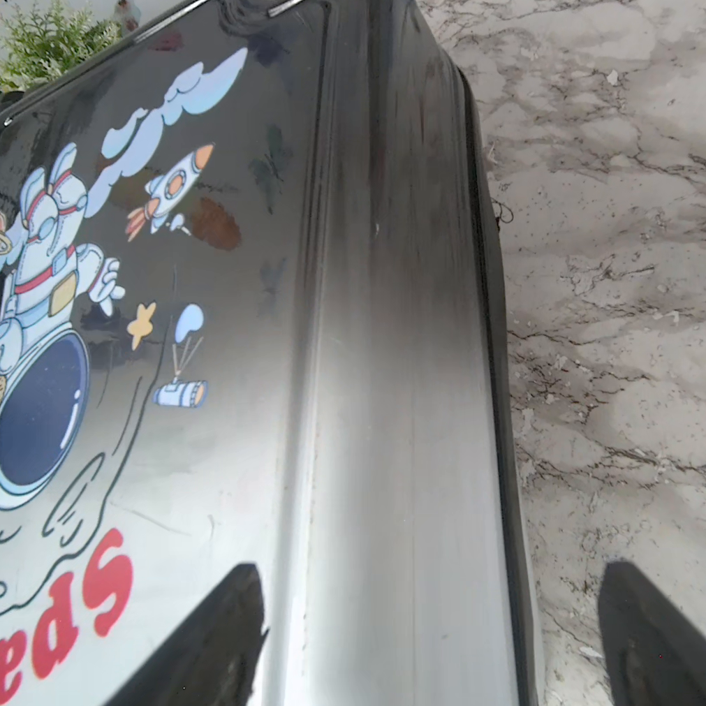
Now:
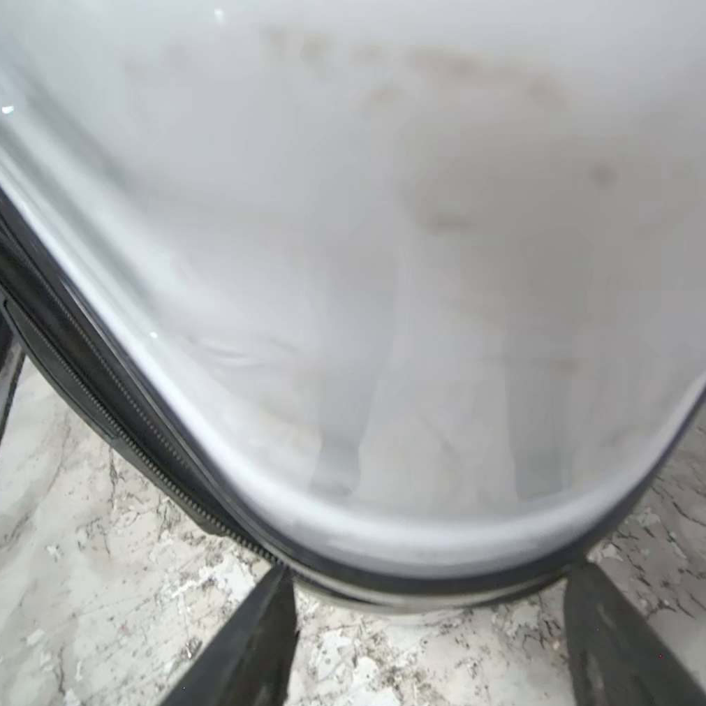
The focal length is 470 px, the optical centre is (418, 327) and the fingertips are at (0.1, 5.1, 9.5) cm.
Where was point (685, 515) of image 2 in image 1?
[578, 344]
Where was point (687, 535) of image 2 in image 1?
[584, 355]
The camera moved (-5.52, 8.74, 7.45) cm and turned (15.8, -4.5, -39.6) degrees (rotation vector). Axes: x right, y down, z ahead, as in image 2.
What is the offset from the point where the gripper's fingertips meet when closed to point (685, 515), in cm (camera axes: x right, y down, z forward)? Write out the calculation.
Match in image 1: (578, 344)
Lens distortion: small
With the camera's turn undone = (578, 344) rotated by (-15.8, 4.5, 39.6) degrees = (533, 596)
Disparity in x = 533 - 685 = -152 px
Pixels from centre = 533 - 418 = 115 px
Depth = (focal length * move right - pixels from centre * move ahead) / disparity = (470 * (-5.52) - 115 * 7.45) / (-152) = (-2594.4 - 856.75) / (-152) = -3451.15 / (-152) = 22.7 cm
Right of the camera: about 12.9 cm
Down from the camera: about 8.5 cm
From the fingertips = (right, down, depth) - fingertips = (12.9, 8.5, 22.7) - (0.1, 5.1, 9.5) = (12.8, 3.4, 13.2) cm
Between the fingers? no
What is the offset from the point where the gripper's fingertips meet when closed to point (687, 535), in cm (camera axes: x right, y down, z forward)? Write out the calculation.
Match in image 1: (584, 355)
Lens distortion: small
With the camera's turn undone = (584, 355) rotated by (-15.8, 4.5, 39.6) degrees = (531, 612)
Disparity in x = 531 - 687 = -156 px
Pixels from centre = 531 - 418 = 113 px
Depth = (focal length * move right - pixels from centre * move ahead) / disparity = (470 * (-5.52) - 113 * 7.45) / (-156) = (-2594.4 - 841.85) / (-156) = -3436.25 / (-156) = 22.0 cm
Right of the camera: about 12.6 cm
Down from the camera: about 9.1 cm
From the fingertips = (right, down, depth) - fingertips = (12.6, 9.1, 22.0) - (0.1, 5.1, 9.5) = (12.5, 4.0, 12.5) cm
Between the fingers? no
